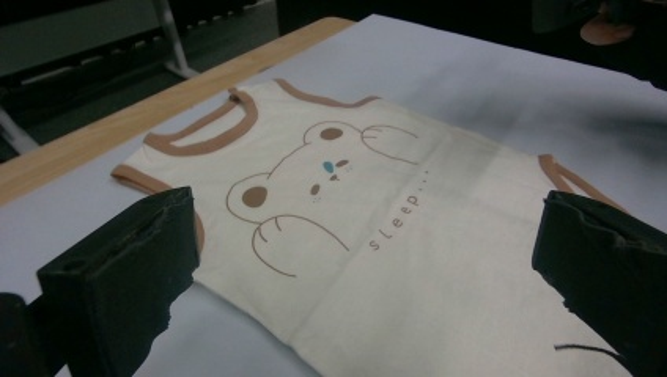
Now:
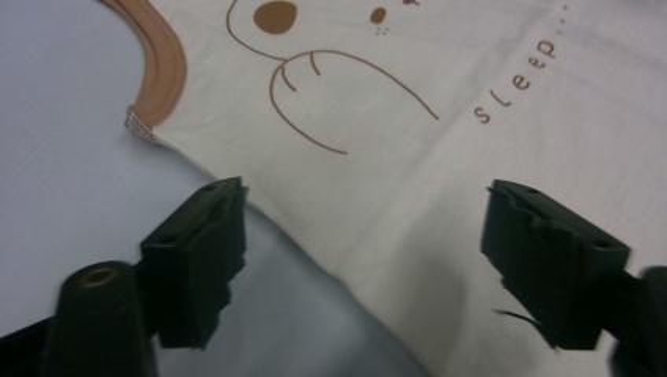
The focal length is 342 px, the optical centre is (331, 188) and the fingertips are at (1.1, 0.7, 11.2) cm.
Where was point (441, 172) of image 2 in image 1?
[350, 281]
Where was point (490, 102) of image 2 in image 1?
[379, 237]
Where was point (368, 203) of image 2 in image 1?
[307, 303]
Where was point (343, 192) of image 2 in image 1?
[294, 299]
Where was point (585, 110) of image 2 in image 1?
[434, 236]
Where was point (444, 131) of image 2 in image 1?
[352, 257]
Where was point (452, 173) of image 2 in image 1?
[356, 282]
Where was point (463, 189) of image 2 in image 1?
[362, 291]
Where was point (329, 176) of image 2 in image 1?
[286, 290]
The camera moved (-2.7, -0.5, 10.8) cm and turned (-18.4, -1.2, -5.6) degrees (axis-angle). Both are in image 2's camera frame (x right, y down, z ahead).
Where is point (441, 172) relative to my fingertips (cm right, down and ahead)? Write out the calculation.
Same point in image 1: (350, 281)
Lens distortion: small
With the camera's turn undone = (350, 281) rotated by (18.4, 1.2, 5.6) degrees = (353, 171)
Parallax in x = 353 - 441 = -88 px
Pixels from centre = 353 - 331 = 22 px
Depth = (focal length × move right - pixels from centre × move ahead) / parallax = (342 × (-2.7) - 22 × 10.8) / (-88) = (-923.4 - 237.6) / (-88) = -1161 / (-88) = 13.2 cm
Right of the camera = (x - centre x) × depth / focal length = (441 - 331) × 13.2 / 342 = 4.2 cm
Down from the camera = (y - centre y) × depth / focal length = (172 - 188) × 13.2 / 342 = -0.6 cm
Offset = (right, down, depth) - fingertips = (4.2, -0.6, 13.2) - (1.1, 0.7, 11.2) = (3.1, -1.3, 2.0) cm
Between the fingers? no
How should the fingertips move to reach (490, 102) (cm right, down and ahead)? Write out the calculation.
Same point in image 1: (379, 237)
Lens distortion: small
With the camera's turn undone = (379, 237) rotated by (18.4, 1.2, 5.6) degrees = (387, 131)
Parallax in x = 387 - 490 = -103 px
Pixels from centre = 387 - 331 = 56 px
Depth = (focal length × move right - pixels from centre × move ahead) / parallax = (342 × (-2.7) - 56 × 10.8) / (-103) = (-923.4 - 604.8) / (-103) = -1528.2 / (-103) = 14.8 cm
Right of the camera = (x - centre x) × depth / focal length = (490 - 331) × 14.8 / 342 = 6.9 cm
Down from the camera = (y - centre y) × depth / focal length = (102 - 188) × 14.8 / 342 = -3.7 cm
Offset = (right, down, depth) - fingertips = (6.9, -3.7, 14.8) - (1.1, 0.7, 11.2) = (5.8, -4.4, 3.6) cm
Between the fingers? no
